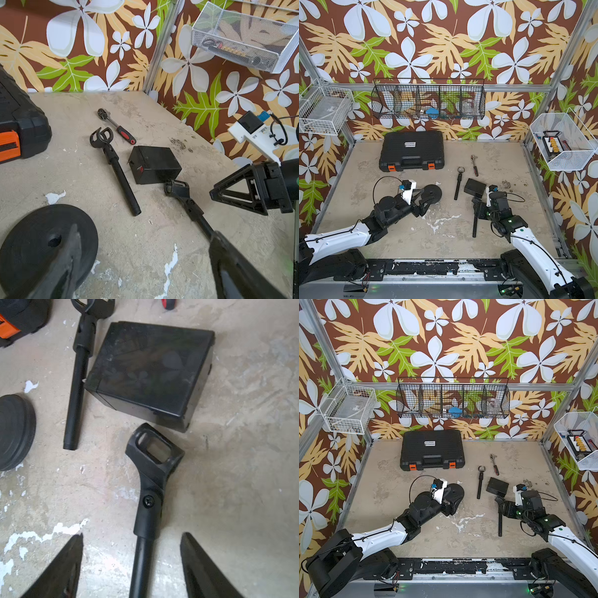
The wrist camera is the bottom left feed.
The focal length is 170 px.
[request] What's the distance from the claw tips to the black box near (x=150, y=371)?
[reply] 12.1 cm away.
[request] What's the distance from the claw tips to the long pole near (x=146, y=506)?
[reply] 5.4 cm away.
